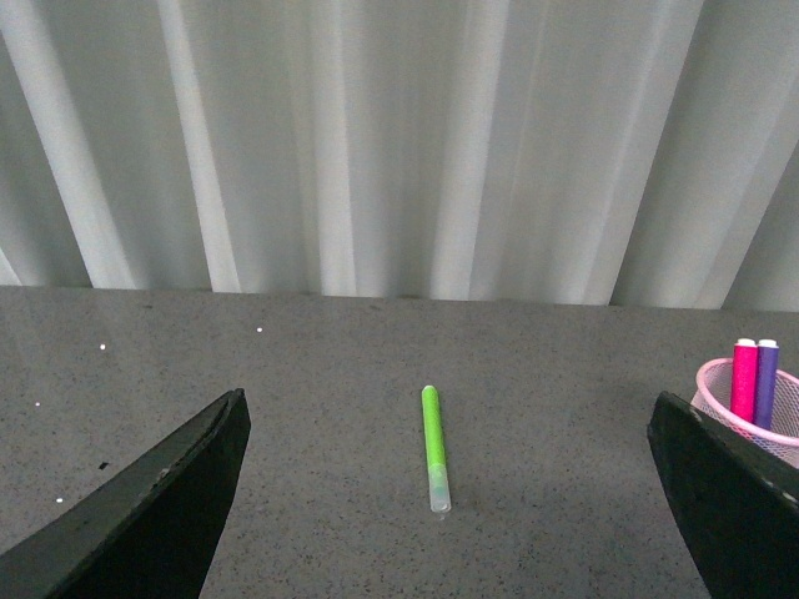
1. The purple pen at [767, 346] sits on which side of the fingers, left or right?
Right for the purple pen at [767, 346].
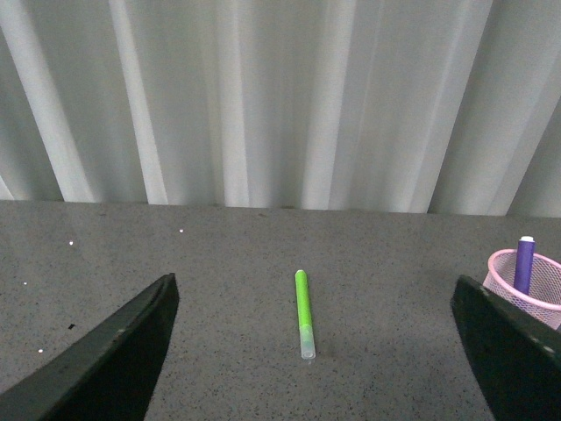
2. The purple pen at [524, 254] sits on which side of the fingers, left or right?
Right for the purple pen at [524, 254].
